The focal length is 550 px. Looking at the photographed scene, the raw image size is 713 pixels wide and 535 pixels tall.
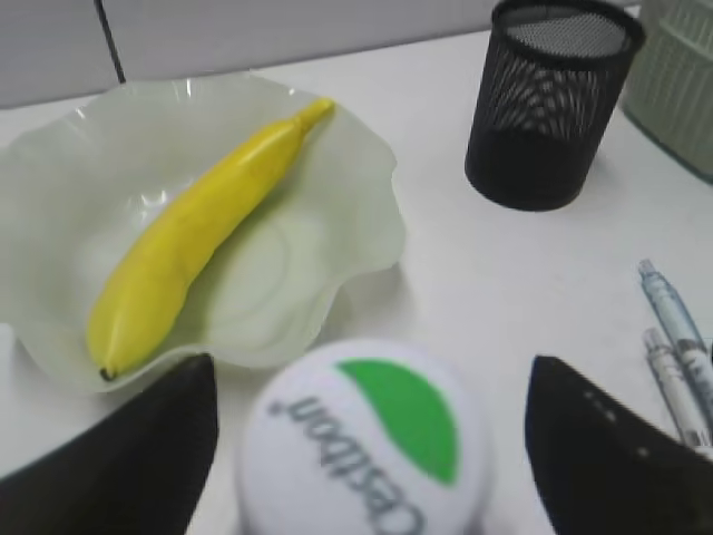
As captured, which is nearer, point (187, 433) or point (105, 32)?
point (187, 433)

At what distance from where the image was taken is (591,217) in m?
0.333

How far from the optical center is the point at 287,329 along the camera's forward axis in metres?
0.253

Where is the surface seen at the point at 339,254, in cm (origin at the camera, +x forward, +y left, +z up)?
(28.2, 0.9, -0.5)

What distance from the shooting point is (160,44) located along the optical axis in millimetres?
422

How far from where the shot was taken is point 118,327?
22.4 centimetres

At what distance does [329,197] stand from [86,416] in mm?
161

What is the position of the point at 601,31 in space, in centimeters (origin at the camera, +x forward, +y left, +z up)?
(30.5, -13.5, 11.8)

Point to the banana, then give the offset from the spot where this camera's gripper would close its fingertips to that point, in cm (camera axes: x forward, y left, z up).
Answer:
[189, 240], offset (14.7, 8.4, 3.8)

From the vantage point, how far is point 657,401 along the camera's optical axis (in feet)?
0.832

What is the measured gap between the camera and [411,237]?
0.317m

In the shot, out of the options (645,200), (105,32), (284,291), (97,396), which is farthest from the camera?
(105,32)

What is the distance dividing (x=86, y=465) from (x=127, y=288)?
17.1cm

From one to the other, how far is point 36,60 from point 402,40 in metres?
0.293

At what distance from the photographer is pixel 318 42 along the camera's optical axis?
1.534 ft

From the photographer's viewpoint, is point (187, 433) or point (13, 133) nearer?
point (187, 433)

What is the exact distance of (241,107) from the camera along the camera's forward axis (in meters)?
0.335

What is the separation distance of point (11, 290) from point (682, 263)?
0.343 metres
